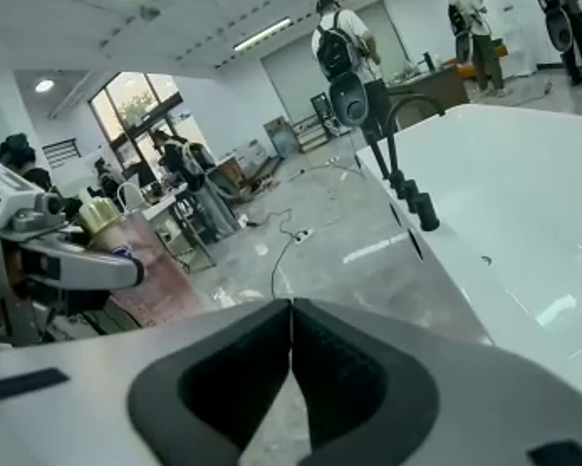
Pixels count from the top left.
From the lens, the spot at (111, 109) is about 14.4 feet away.
The range from the camera to the spot at (410, 42) is 12.7 feet.
Measured from the camera, the spot at (381, 170) is 3.0 feet away.
In camera coordinates, the spot at (98, 305) has a depth of 0.7 feet.
The spot at (520, 178) appears at a camera distance of 3.0 feet.
